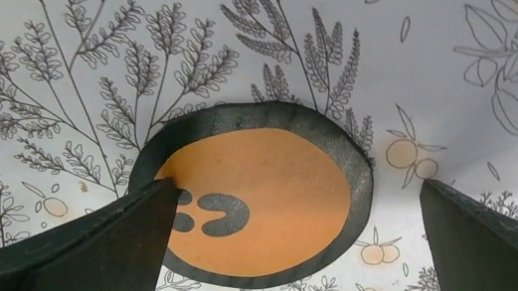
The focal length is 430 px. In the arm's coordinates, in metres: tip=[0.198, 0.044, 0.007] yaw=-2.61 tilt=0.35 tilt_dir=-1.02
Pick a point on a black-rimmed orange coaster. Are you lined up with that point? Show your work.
Black-rimmed orange coaster: at (267, 167)
Where the gripper would land: (297, 186)
Error right in the picture ~ -0.009 m
Error up in the picture ~ 0.008 m
Picture right, in the arm's axes = (cos(yaw), sin(yaw)) = (cos(-2.61), sin(-2.61)) = (-0.862, -0.507)
Picture up, in the arm's axes = (-sin(yaw), cos(yaw)) = (0.507, -0.862)
Move = error right * picture right + error up * picture up = -0.009 * (-0.862, -0.507) + 0.008 * (0.507, -0.862) = (0.012, -0.002) m
Goal = tip + move = (0.198, 0.044) + (0.012, -0.002) = (0.210, 0.042) m
Length of the move = sqrt(0.012**2 + (-0.002)**2) = 0.012 m
Lined up (within 0.02 m)? 0.012 < 0.02, so yes
